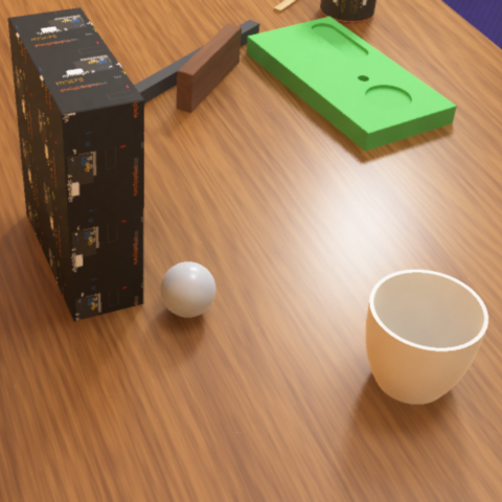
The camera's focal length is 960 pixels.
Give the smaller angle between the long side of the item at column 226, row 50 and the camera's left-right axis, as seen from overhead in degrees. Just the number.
66
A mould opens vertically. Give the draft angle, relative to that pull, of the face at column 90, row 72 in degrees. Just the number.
90
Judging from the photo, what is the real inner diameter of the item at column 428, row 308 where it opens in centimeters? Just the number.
8
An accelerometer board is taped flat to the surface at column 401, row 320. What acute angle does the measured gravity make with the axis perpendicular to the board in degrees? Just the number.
76
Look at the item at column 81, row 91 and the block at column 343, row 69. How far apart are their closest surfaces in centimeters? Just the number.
27
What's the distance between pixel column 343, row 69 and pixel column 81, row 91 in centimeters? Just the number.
45
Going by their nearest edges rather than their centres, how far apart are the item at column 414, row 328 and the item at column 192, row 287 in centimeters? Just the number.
12
